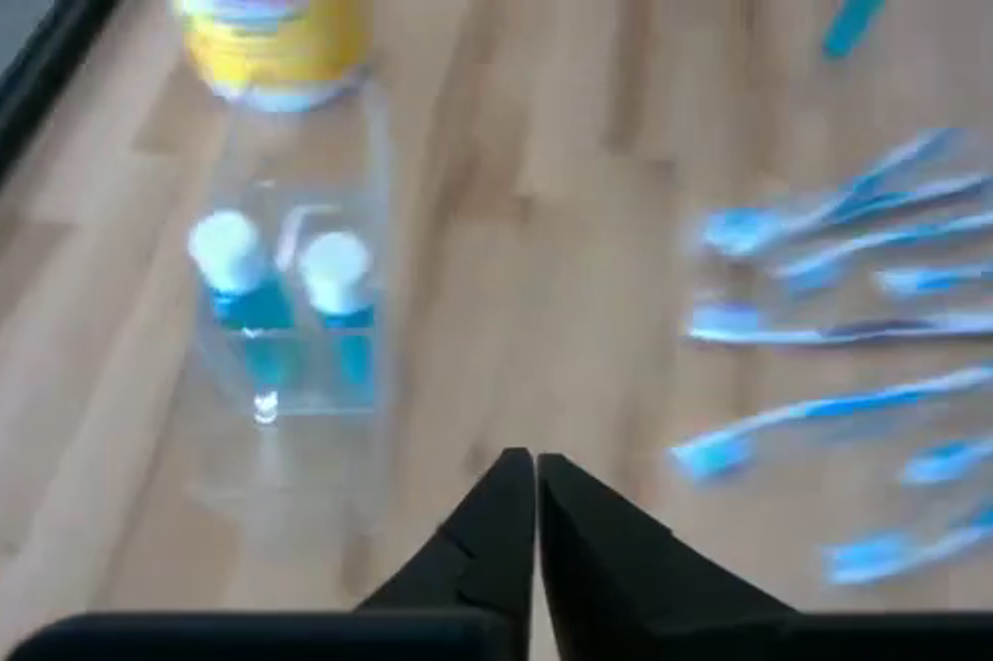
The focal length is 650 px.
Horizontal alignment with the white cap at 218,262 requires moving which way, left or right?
left
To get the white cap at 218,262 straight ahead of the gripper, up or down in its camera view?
up
